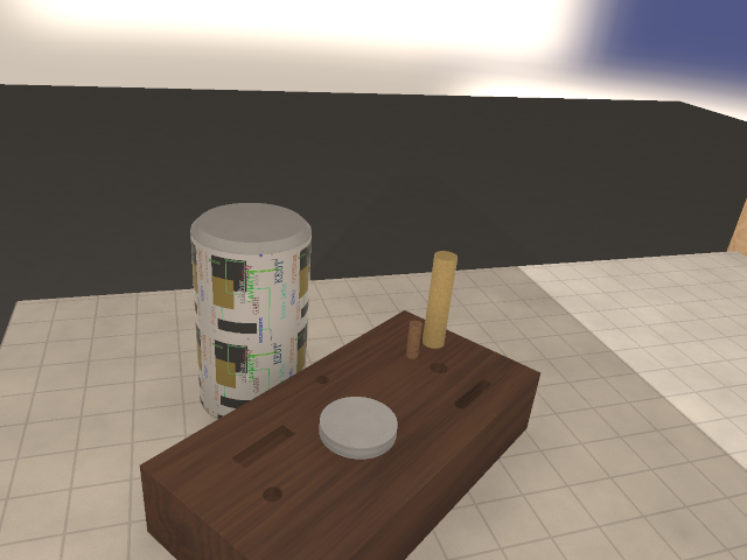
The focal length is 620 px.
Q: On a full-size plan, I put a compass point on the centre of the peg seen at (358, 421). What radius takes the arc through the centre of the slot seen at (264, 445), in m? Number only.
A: 0.05
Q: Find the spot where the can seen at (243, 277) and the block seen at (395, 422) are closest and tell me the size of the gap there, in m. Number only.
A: 0.01
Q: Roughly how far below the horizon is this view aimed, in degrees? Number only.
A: 27
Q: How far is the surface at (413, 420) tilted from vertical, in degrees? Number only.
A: 90
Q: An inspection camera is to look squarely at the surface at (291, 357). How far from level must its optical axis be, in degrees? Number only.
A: 0
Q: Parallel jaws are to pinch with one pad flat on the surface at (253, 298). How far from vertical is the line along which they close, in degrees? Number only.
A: 90
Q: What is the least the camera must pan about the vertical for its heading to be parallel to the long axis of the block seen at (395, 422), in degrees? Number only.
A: 36
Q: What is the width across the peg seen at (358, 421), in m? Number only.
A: 0.04
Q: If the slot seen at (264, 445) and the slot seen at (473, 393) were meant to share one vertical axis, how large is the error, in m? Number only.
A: 0.12
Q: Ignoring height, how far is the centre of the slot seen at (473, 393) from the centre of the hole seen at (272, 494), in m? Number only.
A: 0.13
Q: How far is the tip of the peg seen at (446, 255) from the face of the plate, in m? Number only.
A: 0.06
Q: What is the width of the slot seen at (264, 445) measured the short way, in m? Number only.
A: 0.01
